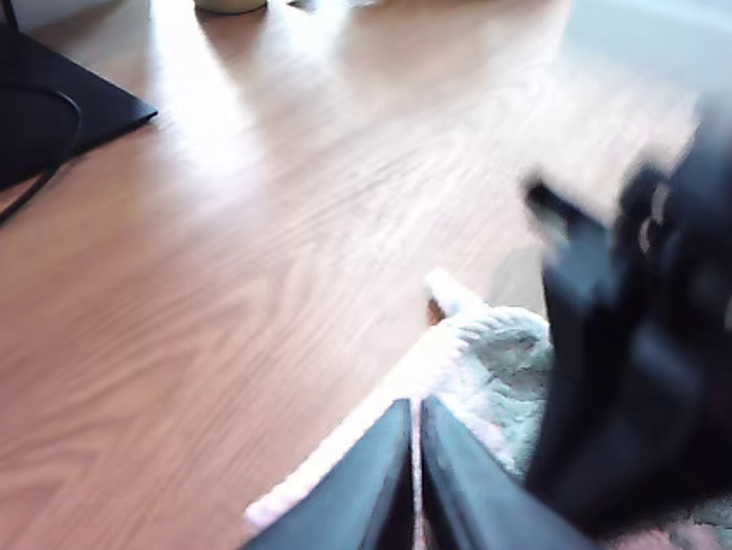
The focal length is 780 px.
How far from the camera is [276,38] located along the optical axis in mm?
558

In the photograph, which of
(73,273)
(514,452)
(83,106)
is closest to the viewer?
(514,452)

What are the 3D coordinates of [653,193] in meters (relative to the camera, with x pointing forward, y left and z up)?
(0.212, -0.079, 0.022)

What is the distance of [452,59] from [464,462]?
47.0cm

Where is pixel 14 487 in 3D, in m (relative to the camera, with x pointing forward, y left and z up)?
(0.280, 0.123, -0.074)

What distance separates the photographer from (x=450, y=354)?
29.9 centimetres

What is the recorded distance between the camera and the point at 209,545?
10.40 inches

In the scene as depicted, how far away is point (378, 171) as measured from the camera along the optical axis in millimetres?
433

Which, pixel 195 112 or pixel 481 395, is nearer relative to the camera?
pixel 481 395

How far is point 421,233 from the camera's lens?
39.2cm

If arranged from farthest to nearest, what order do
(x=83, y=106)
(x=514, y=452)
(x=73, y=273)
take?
(x=83, y=106), (x=73, y=273), (x=514, y=452)

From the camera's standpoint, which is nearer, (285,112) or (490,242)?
(490,242)

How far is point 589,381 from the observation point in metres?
0.216

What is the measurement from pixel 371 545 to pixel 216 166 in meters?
0.369

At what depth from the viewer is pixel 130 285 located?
360 millimetres

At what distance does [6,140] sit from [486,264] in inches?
10.70

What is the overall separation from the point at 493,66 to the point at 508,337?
0.940 feet

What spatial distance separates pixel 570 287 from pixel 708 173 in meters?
0.047

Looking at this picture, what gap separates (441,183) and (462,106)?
3.50 inches

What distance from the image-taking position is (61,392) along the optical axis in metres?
0.312

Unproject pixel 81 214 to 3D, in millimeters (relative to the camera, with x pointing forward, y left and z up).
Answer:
(398, 143, 31)

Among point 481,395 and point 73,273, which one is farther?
point 73,273

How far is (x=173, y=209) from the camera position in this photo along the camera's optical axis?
40.4 cm
